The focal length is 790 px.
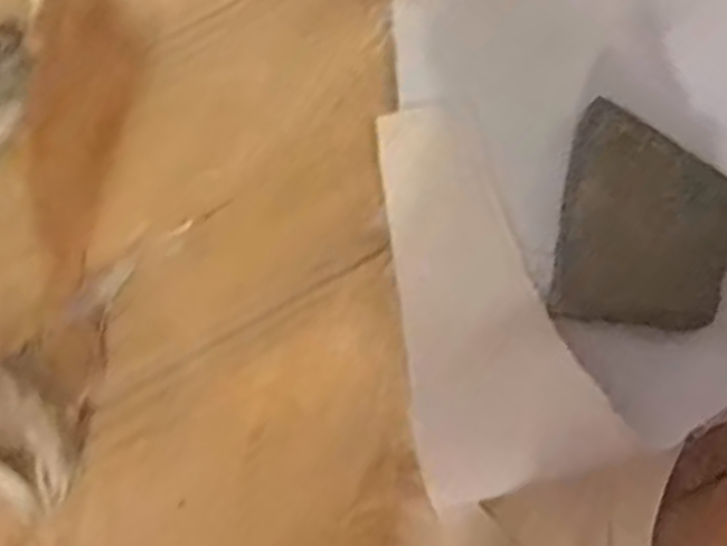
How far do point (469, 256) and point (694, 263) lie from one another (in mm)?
130

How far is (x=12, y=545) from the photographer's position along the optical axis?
49.9 cm

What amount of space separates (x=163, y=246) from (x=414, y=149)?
0.579 ft

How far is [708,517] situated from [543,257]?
17.5 centimetres

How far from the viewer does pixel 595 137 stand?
458 mm

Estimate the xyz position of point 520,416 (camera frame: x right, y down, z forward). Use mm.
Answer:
(86, 78, 433)

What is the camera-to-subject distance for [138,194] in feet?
1.735

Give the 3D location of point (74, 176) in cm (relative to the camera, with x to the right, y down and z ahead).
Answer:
(-19.2, -6.5, 53.2)

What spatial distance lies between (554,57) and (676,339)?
0.196 metres

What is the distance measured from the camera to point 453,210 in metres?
0.492

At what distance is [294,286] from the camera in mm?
513

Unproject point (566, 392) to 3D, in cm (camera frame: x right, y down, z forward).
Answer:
(11.1, 6.5, 43.1)

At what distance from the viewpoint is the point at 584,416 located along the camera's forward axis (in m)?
0.421

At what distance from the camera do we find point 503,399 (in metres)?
0.440

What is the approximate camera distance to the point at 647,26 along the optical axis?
1.617 feet

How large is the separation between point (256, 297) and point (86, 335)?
0.112 metres

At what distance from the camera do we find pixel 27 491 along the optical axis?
50.3cm

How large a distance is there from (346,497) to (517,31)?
31.4cm

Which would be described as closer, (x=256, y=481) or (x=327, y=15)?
(x=256, y=481)

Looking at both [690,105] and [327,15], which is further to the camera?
[327,15]

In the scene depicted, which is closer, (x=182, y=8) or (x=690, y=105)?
(x=690, y=105)
